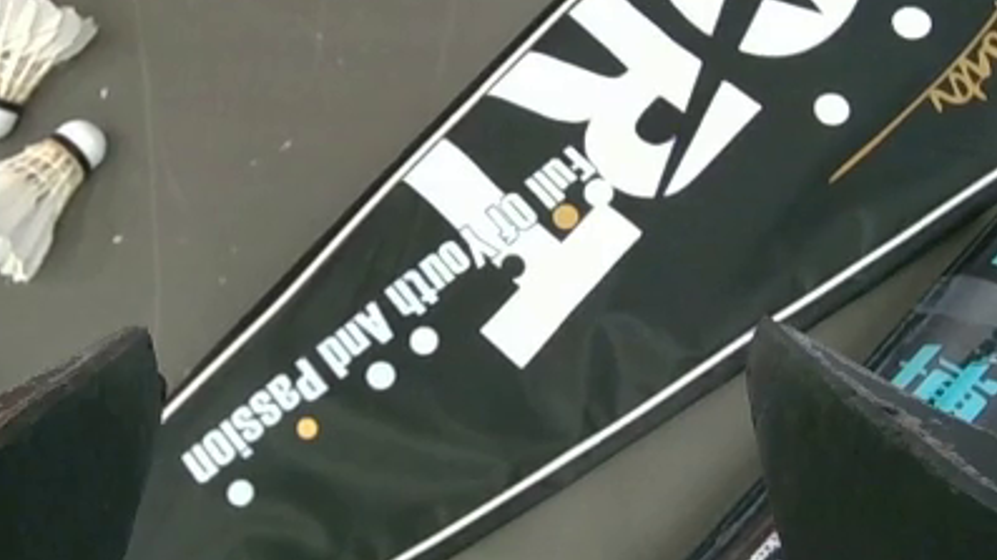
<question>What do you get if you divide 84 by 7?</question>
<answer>84 divided by 7 is 12.</answer>
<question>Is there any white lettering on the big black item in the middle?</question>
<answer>Yes, there is.</answer>
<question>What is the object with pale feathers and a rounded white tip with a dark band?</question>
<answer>It is a badminton shuttlecock.</answer>
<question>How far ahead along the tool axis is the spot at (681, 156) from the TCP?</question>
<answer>235 millimeters more.</answer>
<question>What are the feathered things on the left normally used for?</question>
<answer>They are normally hit back and forth with rackets in a game of badminton.</answer>
